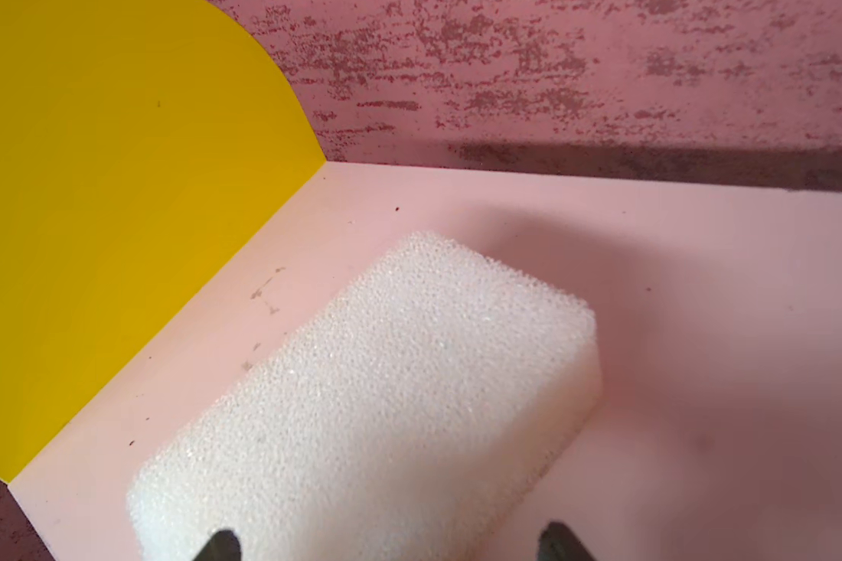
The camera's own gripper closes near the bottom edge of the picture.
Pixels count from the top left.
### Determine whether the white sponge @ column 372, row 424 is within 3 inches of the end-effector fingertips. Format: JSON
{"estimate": true}

